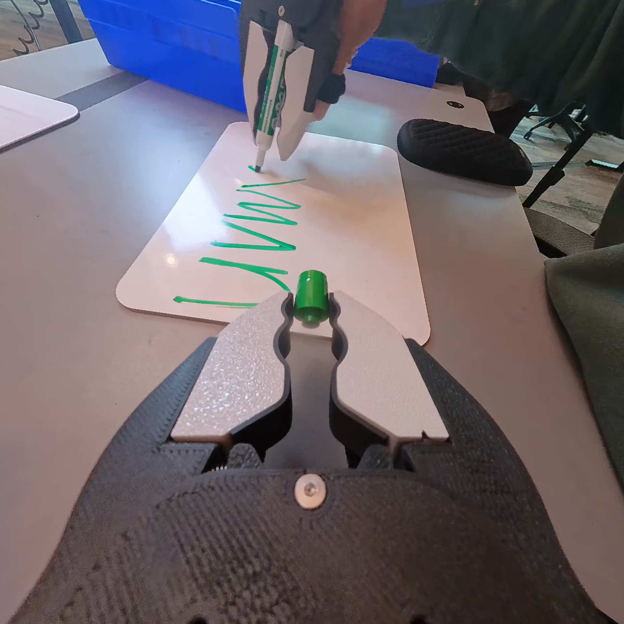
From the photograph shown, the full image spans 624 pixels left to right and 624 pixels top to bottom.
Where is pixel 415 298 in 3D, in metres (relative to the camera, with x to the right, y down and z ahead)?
(0.085, -0.011, 0.215)

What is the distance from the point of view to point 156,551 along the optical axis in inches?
1.67

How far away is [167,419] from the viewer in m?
0.067

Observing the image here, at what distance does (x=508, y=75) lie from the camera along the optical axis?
271mm

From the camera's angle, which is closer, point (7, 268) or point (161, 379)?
point (161, 379)

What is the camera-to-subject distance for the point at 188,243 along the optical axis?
220 mm

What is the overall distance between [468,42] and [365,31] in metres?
0.111

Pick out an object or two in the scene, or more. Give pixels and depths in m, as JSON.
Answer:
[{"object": "tabletop", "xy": [84, 202], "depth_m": 0.235}, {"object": "whiteboard", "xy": [354, 236], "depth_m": 0.251}, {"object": "green cap", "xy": [310, 293], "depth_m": 0.127}]

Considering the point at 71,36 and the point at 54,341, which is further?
the point at 71,36

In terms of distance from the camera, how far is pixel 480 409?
7.0 cm

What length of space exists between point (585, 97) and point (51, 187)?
0.529 metres

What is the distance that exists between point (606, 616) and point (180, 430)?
0.189m

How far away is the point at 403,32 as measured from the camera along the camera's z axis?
0.840 feet

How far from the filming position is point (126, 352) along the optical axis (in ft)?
0.532

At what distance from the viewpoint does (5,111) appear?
29.7 cm

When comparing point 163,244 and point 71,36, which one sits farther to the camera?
point 71,36

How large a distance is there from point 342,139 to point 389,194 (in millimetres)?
136

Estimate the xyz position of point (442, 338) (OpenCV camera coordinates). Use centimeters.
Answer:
(9.8, 2.0, 19.7)
